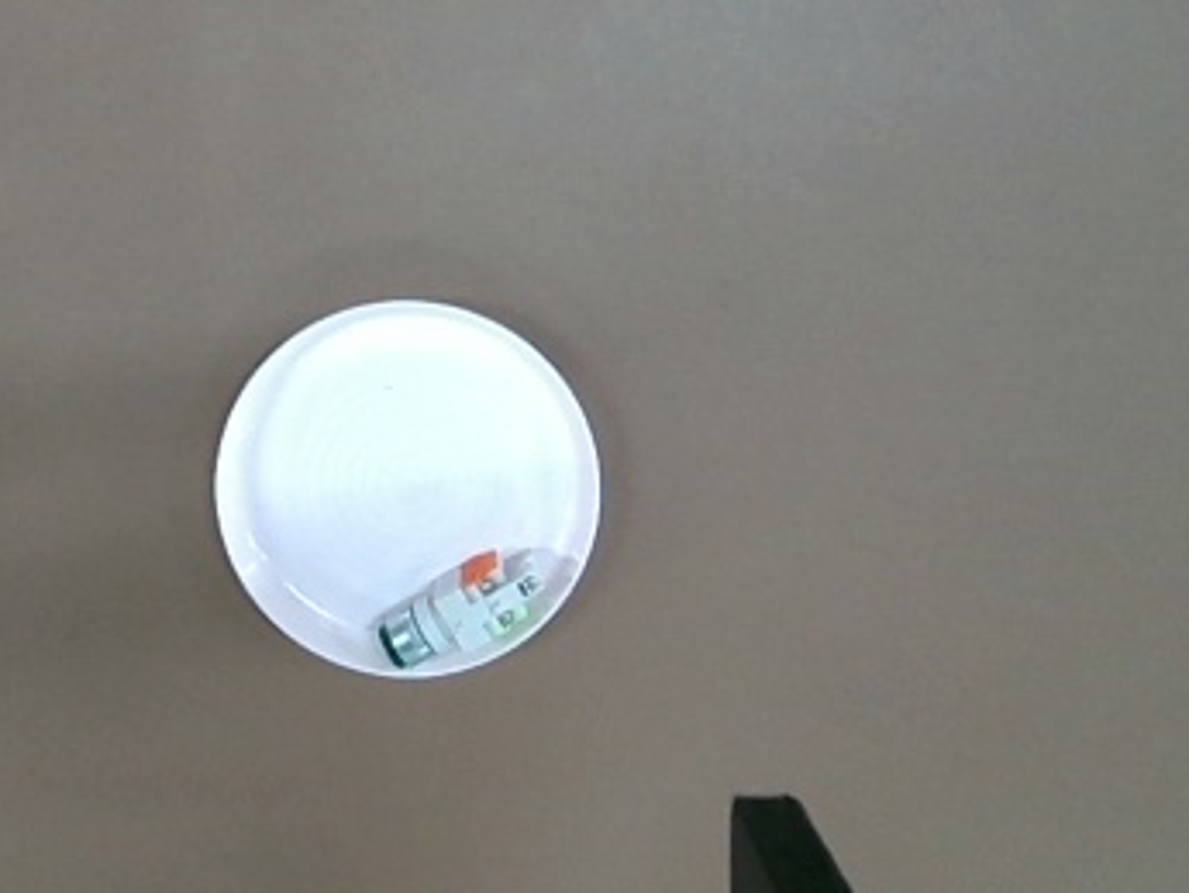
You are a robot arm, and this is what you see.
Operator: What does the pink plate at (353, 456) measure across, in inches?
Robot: 7.3 inches
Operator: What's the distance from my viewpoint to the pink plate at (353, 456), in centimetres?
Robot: 65.2 centimetres
